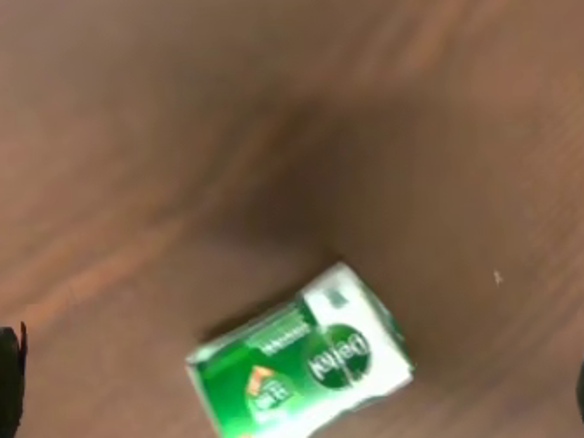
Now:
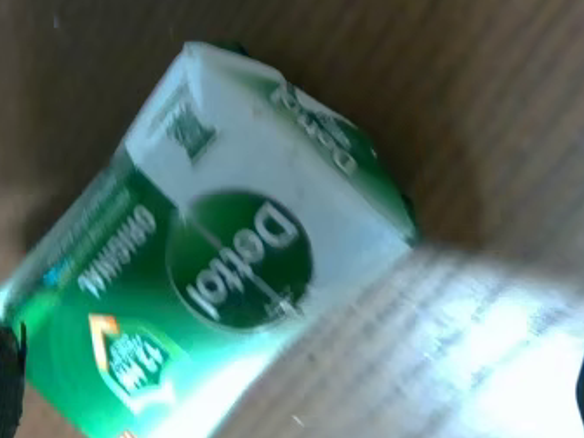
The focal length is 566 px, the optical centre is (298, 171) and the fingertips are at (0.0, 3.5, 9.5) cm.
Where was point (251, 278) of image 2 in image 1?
[341, 364]
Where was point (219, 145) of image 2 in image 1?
[347, 305]
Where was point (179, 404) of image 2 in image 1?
[286, 420]
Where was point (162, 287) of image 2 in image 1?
[299, 359]
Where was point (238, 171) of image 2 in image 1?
[351, 318]
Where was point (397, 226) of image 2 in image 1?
[407, 364]
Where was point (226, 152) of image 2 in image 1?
[349, 309]
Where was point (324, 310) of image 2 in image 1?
[367, 395]
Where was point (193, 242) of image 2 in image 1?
[320, 341]
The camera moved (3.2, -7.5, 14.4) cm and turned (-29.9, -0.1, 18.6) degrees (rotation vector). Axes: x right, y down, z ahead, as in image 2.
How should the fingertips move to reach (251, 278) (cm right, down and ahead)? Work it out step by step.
Same point in image 1: (341, 364)
Lens distortion: small
Corrected for the turn = (341, 364) rotated by (29.9, 0.1, -18.6) degrees = (351, 42)
Parallax in y = 42 - 278 = -236 px
Pixels from centre = 42 - 171 = -129 px
Depth = (focal length × move down - pixels from centre × move ahead) / parallax = (566 × (-7.5) - (-129) × 14.4) / (-236) = (-4245 - (-1857.6)) / (-236) = -2387.4 / (-236) = 10.1 cm
Right of the camera = (x - centre x) × depth / focal length = (251 - 298) × 10.1 / 566 = -0.8 cm
Down from the camera = (y - centre y) × depth / focal length = (278 - 171) × 10.1 / 566 = 1.9 cm
Offset = (right, down, depth) - fingertips = (-0.8, 1.9, 10.1) - (0.0, 3.5, 9.5) = (-0.8, -1.6, 0.6) cm
Between the fingers? maybe
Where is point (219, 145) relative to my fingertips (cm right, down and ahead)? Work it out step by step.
Same point in image 1: (347, 305)
Lens distortion: small
Corrected for the turn = (347, 305) rotated by (29.9, 0.1, -18.6) degrees = (341, -16)
Parallax in y = -16 - 145 = -161 px
Pixels from centre = -16 - 171 = -187 px
Depth = (focal length × move down - pixels from centre × move ahead) / parallax = (566 × (-7.5) - (-187) × 14.4) / (-161) = (-4245 - (-2692.8)) / (-161) = -1552.2 / (-161) = 9.6 cm
Right of the camera = (x - centre x) × depth / focal length = (219 - 298) × 9.6 / 566 = -1.3 cm
Down from the camera = (y - centre y) × depth / focal length = (145 - 171) × 9.6 / 566 = -0.4 cm
Offset = (right, down, depth) - fingertips = (-1.3, -0.4, 9.6) - (0.0, 3.5, 9.5) = (-1.3, -3.9, 0.1) cm
Between the fingers? no
